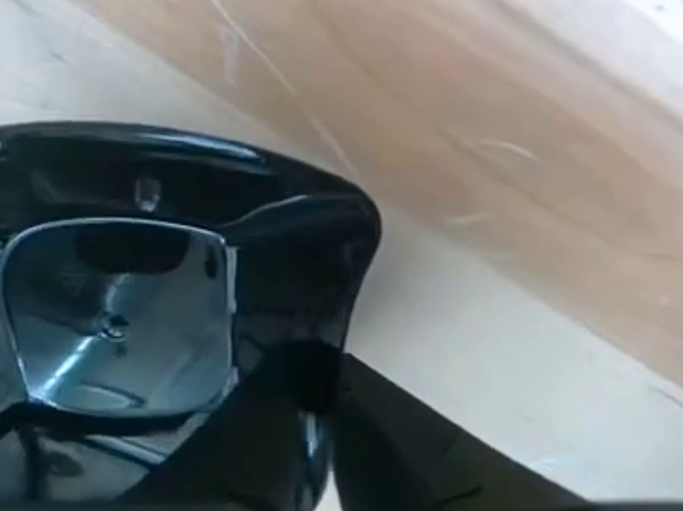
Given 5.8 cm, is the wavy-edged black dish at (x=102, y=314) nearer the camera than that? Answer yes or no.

No

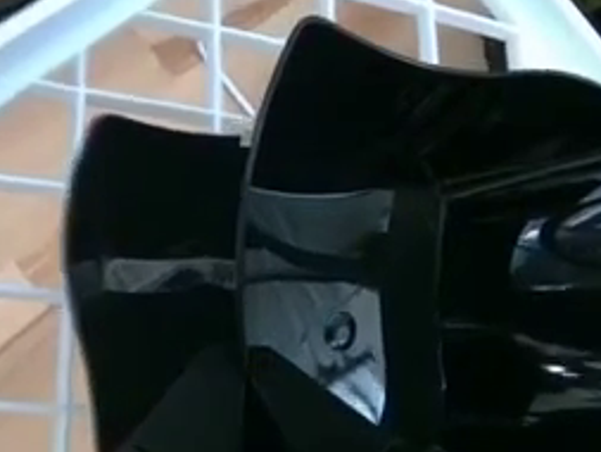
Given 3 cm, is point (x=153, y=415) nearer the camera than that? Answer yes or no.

No

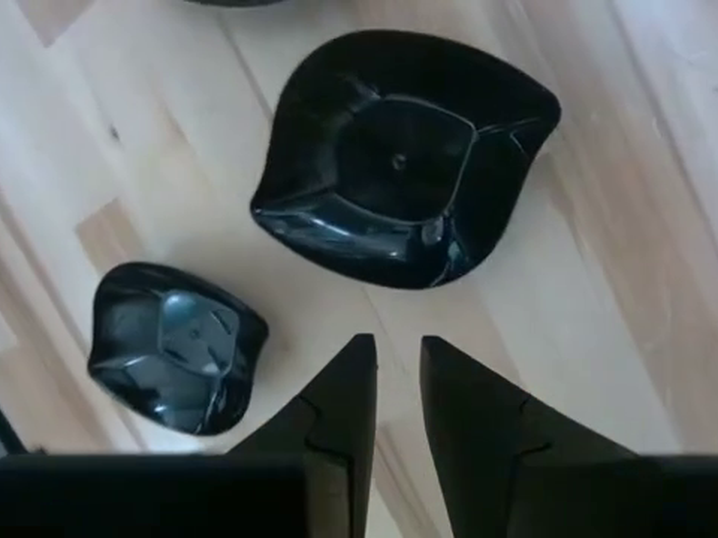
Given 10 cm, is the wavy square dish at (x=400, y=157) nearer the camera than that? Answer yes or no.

No

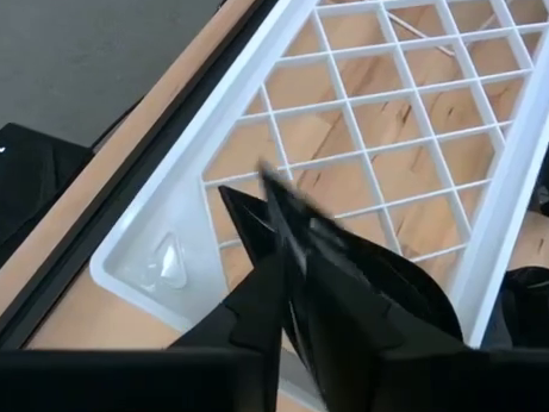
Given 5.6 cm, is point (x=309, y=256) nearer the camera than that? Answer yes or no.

No

